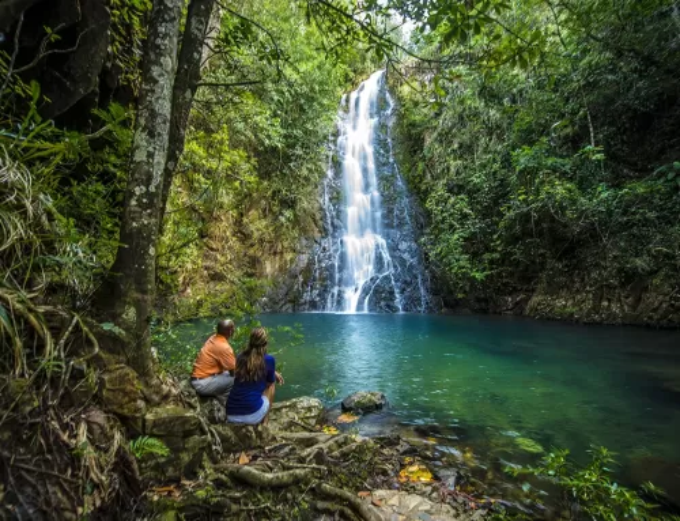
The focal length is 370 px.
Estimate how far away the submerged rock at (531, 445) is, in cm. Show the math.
Endpoints: (514, 439), (544, 451)
Real size ≈ 27.8 cm
Apparent size = √((544 - 514)² + (451 - 439)²) = 32 px
Depth = focal length · real size / apparent size = 370 · 27.8 / 32 = 321.4 cm
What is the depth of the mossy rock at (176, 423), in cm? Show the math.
Endpoints: (144, 420), (200, 421)
Real size ≈ 39.0 cm
Apparent size = √((200 - 144)² + (421 - 420)²) = 56 px
Depth = focal length · real size / apparent size = 370 · 39.0 / 56 = 257.7 cm
